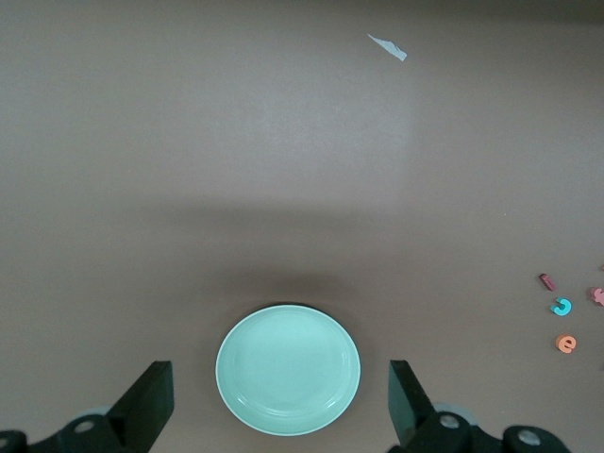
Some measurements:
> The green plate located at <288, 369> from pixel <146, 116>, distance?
Approx. 15.3 inches.
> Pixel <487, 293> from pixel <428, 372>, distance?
Approx. 5.6 inches.
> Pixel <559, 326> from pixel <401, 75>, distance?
Approx. 16.6 inches.
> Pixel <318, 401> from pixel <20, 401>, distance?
Approx. 16.9 inches.
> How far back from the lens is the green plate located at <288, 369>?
Approx. 20.5 inches.
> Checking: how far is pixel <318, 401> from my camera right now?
Approx. 20.7 inches.
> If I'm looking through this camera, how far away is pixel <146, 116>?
Approx. 18.0 inches.
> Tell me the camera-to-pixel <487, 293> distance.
Approx. 20.3 inches.
